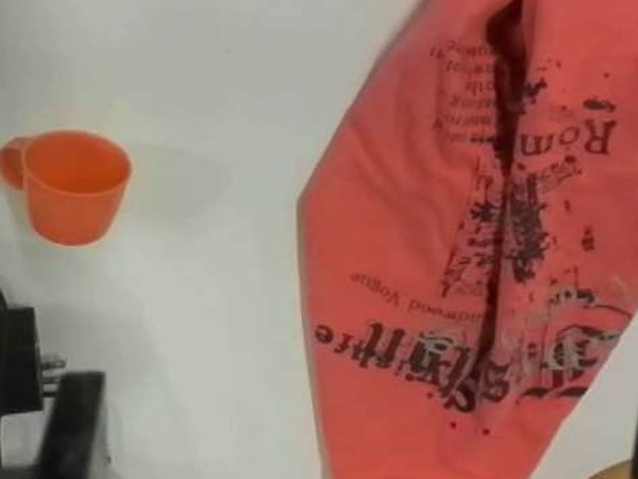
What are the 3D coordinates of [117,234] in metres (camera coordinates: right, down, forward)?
(-0.119, -0.003, 0.570)

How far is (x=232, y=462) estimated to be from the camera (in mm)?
661

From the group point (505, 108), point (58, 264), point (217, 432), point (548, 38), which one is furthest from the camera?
point (217, 432)

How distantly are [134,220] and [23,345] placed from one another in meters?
0.098

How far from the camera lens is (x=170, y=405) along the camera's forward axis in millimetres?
634

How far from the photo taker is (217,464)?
661mm

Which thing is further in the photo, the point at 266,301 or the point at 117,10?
the point at 266,301

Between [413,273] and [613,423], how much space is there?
0.214m

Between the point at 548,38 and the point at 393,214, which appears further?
the point at 393,214

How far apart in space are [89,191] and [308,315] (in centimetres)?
16.4

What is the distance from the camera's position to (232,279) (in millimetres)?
596

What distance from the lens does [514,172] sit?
0.518m

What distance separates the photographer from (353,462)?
652mm

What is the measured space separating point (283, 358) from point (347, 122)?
0.533 ft

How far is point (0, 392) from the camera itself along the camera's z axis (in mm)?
554

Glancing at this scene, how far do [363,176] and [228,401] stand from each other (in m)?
0.182

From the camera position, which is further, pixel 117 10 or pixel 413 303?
pixel 413 303

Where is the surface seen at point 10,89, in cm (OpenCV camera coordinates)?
(-16.8, -8.2, 52.1)

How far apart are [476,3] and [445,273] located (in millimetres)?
150

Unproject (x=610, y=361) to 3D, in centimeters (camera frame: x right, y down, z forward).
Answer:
(18.4, 7.9, 66.3)

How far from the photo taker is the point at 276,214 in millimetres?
579

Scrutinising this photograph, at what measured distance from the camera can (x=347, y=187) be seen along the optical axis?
1.852ft

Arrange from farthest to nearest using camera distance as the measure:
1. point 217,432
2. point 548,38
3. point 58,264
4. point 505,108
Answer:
1. point 217,432
2. point 58,264
3. point 505,108
4. point 548,38
